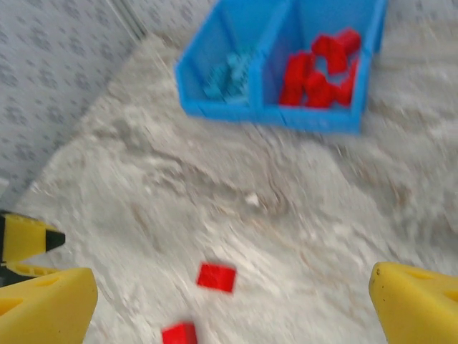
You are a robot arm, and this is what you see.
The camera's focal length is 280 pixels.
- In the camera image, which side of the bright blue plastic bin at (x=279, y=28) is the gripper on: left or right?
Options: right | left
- left
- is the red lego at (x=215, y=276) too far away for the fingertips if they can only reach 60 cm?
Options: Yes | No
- No
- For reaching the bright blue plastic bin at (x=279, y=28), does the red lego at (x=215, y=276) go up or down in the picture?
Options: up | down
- up
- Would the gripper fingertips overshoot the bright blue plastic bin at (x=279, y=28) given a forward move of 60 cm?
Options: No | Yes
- Yes
